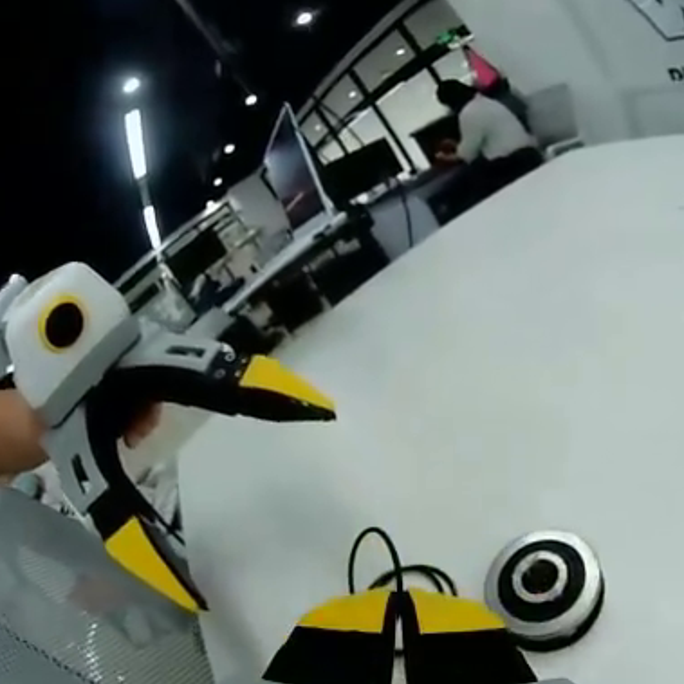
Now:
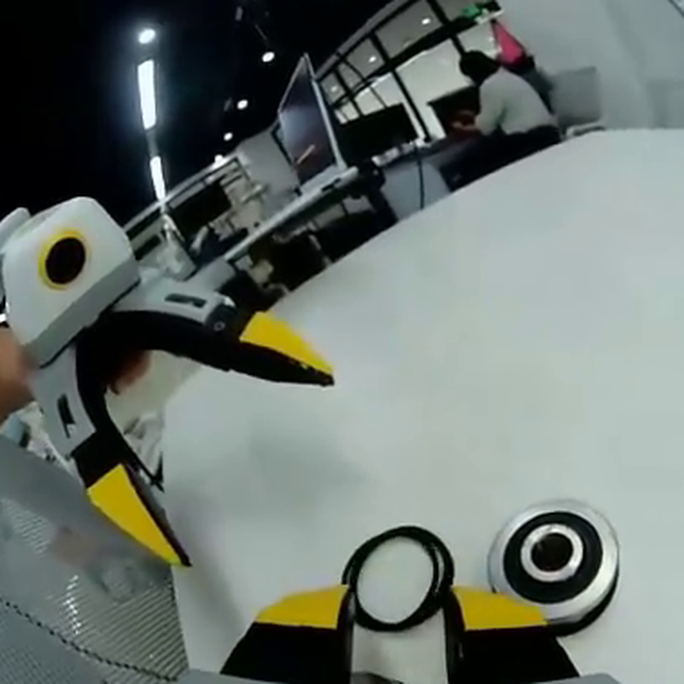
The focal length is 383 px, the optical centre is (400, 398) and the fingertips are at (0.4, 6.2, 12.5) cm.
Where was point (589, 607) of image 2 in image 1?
[574, 624]
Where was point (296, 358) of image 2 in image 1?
[297, 397]
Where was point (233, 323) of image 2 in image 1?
[234, 370]
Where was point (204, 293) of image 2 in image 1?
[204, 342]
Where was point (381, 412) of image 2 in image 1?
[382, 450]
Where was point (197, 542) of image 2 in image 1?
[215, 587]
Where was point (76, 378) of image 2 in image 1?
[87, 435]
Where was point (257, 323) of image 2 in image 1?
[257, 366]
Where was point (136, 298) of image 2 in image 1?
[138, 354]
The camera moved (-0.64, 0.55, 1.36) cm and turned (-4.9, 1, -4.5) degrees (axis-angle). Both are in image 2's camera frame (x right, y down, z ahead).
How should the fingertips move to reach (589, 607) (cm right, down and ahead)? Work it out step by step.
Match in image 1: (574, 624)
Lens distortion: too large to triangulate
Depth by eye ≈ 9.1 cm
Right of the camera ≈ 5.6 cm
Down from the camera ≈ 6.2 cm
From the fingertips = (right, down, depth) - fingertips = (5.6, 6.2, 9.1) - (0.4, 6.2, 12.5) = (5.2, 0.0, -3.4) cm
Between the fingers? no
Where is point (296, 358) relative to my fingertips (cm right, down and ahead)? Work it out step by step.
Match in image 1: (297, 397)
Lens distortion: small
Corrected for the turn = (297, 397) rotated by (4.9, -1, 4.5) degrees = (291, 356)
Disparity in x = 291 - 296 = -5 px, too small to triangulate
Depth by eye ≈ 16.5 cm
Right of the camera = (x - centre x) * depth / focal length = (296 - 400) * 16.5 / 383 = -4.5 cm
Down from the camera = (y - centre y) * depth / focal length = (358 - 398) * 16.5 / 383 = -1.7 cm
From the fingertips = (right, down, depth) - fingertips = (-4.5, -1.7, 16.5) - (0.4, 6.2, 12.5) = (-4.9, -7.9, 4.0) cm
Between the fingers? no
